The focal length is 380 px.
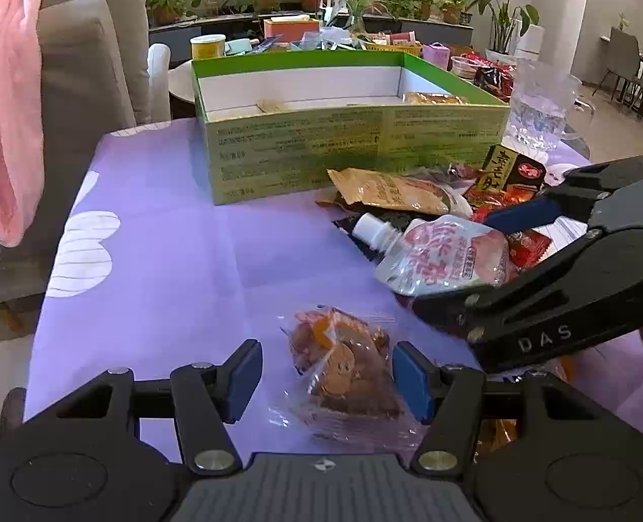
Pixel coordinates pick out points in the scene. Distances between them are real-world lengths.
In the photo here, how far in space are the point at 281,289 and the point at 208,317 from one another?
0.149 ft

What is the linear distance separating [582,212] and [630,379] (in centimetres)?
11.4

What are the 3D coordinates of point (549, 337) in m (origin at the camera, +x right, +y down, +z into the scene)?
(0.080, 0.027, 0.115)

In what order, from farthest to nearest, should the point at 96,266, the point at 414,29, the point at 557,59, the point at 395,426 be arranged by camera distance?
the point at 557,59, the point at 414,29, the point at 96,266, the point at 395,426

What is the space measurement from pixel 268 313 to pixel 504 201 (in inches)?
8.77

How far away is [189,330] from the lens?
197mm

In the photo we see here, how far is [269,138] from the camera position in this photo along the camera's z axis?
260 mm

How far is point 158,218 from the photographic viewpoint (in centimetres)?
26.8

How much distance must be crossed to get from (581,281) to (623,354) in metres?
0.14

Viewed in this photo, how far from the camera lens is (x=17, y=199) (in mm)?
331

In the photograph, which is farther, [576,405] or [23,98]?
[23,98]

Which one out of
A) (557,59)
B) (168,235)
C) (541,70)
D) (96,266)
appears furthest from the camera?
(557,59)

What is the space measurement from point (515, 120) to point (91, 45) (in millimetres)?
518

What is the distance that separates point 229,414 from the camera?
9.1 centimetres

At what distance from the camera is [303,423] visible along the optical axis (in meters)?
0.16

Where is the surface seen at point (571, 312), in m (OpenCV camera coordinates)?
(0.084, 0.017, 0.108)

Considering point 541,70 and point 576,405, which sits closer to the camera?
point 576,405

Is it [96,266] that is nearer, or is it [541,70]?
[96,266]

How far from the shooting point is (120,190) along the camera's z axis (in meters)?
0.29

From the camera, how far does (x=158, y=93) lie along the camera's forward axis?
0.69 m

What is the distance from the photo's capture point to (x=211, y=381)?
0.316ft

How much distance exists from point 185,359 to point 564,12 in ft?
15.85

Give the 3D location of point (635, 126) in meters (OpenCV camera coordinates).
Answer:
(3.221, -1.384, 2.745)
